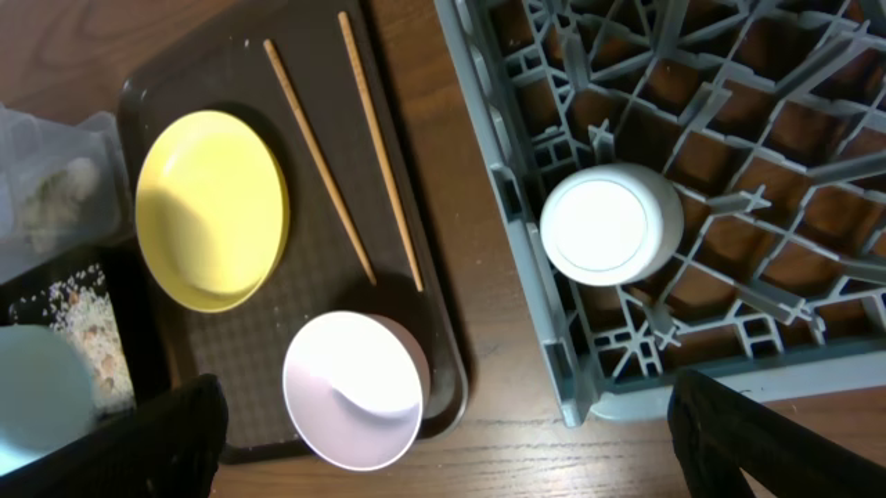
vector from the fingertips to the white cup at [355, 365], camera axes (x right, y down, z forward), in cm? (-7.0, 6.5, 28.3)
